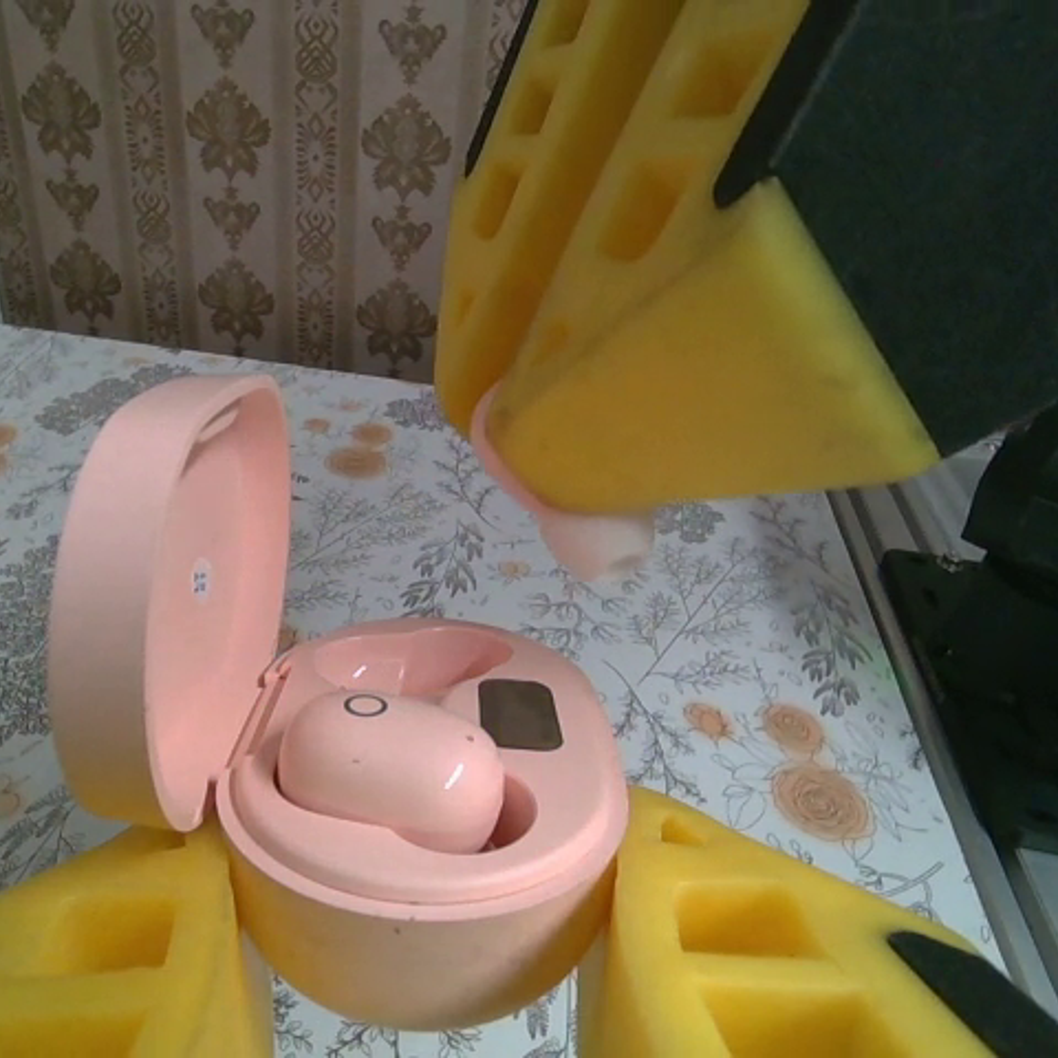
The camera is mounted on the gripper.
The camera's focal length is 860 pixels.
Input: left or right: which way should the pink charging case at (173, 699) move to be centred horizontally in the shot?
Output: right
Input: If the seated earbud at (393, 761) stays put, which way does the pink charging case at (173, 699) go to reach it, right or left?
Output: right
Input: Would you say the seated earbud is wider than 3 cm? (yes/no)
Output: No.
